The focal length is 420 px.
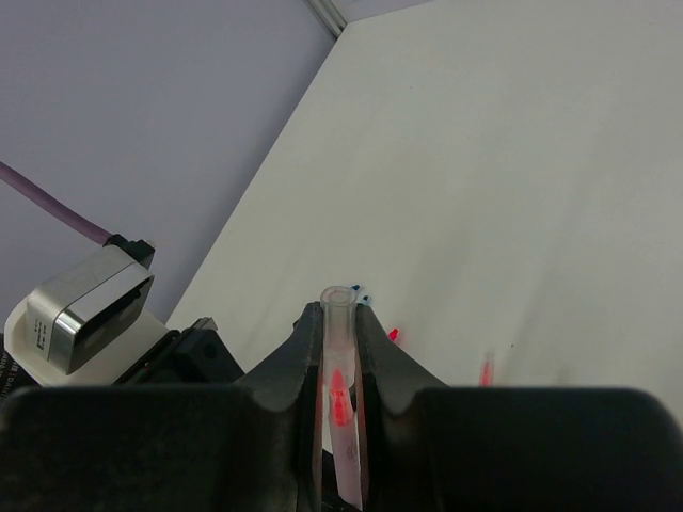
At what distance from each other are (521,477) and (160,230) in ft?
2.476

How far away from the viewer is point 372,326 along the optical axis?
0.118 meters

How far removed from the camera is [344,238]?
1.788 ft

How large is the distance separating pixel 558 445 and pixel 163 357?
19.7 cm

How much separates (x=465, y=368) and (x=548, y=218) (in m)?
0.162

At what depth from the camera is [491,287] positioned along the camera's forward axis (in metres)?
0.394

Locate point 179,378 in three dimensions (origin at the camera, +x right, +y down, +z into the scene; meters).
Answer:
(-0.080, 0.056, 0.200)

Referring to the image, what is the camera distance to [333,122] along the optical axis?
27.16 inches

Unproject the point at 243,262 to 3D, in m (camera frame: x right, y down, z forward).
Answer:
(-0.160, 0.004, 0.656)

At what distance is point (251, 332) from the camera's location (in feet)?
1.866

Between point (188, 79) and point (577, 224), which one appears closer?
point (577, 224)

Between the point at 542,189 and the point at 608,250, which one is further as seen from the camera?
the point at 542,189

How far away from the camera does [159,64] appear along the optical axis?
2.118 ft

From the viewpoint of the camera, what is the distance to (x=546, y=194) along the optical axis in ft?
1.325

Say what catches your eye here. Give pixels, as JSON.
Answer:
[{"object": "clear pen cap", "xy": [339, 321]}]

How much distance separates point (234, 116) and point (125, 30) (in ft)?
0.669

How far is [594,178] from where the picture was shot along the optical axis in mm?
383

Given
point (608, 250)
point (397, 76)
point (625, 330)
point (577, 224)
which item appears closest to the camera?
point (625, 330)
